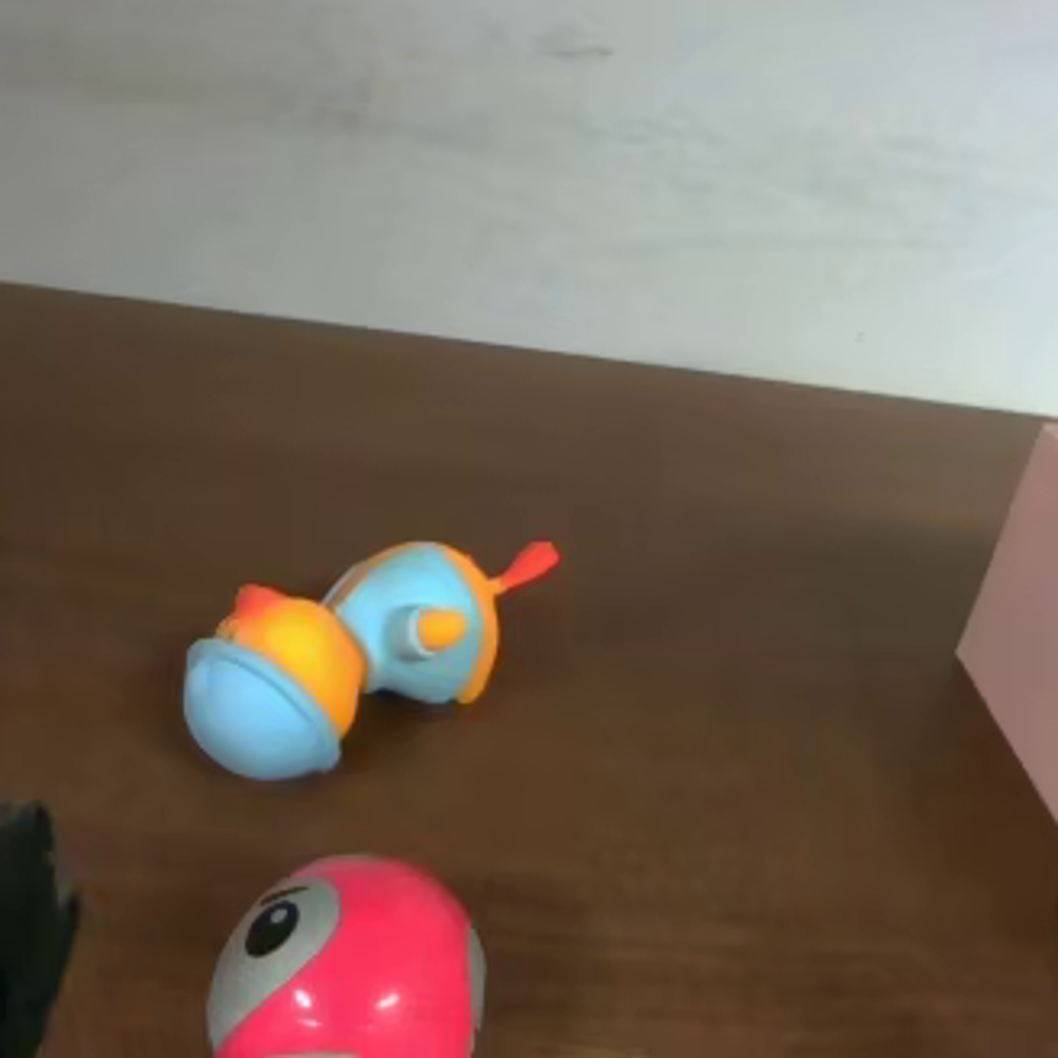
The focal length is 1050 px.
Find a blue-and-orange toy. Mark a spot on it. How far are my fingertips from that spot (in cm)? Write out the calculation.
Where the fingertips would meet: at (565, 851), depth ≈ 9.5 cm
Blue-and-orange toy: at (398, 637), depth ≈ 32.9 cm
Ahead = object depth − fingertip depth = 32.9 − 9.5 = 23.4 cm
Right of the fingertips ≈ -5.5 cm
Down from the fingertips ≈ 1.5 cm
Straight-line distance = √(ahead² + right² + down²) = √(23.4² + (-5.5)² + 1.5²) = 24.1 cm
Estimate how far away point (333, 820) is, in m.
0.310
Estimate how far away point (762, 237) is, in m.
0.592
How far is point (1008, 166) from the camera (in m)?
0.564
